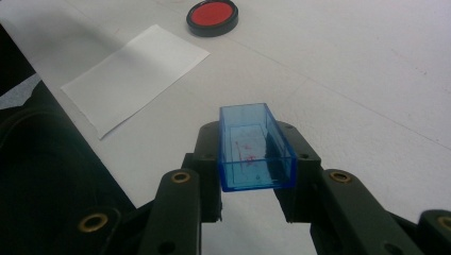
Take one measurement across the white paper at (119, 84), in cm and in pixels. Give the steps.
Physical size ≈ 14.6 cm
Edge pixels: (82, 112), (180, 39)
Size in pixels = sqrt((180 - 82)^2 + (112 - 39)^2) = 122 px
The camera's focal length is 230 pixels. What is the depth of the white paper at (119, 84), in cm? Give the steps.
Depth = focal length * physical size / size in pixels = 230 * 14.6 / 122 = 27.5 cm
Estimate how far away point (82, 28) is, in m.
0.347
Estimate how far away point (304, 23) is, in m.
0.286
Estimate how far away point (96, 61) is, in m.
0.298
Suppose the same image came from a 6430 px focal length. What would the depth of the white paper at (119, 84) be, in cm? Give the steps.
Depth = focal length * physical size / size in pixels = 6430 * 14.6 / 122 = 769.5 cm
